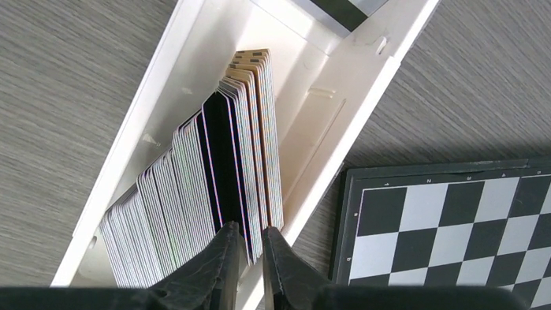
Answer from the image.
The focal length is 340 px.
### How long is a straight line from the fingertips to the chessboard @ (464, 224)? Tell me briefly.
Around 205 millimeters, I'd say.

### Is the gripper lined up with the white tray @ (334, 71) to within 20 millimeters? True or false?
False.

### Is the white tray beyond where the jaws end up after a 40 millimeters advance along their pointing direction? True or false?
True.

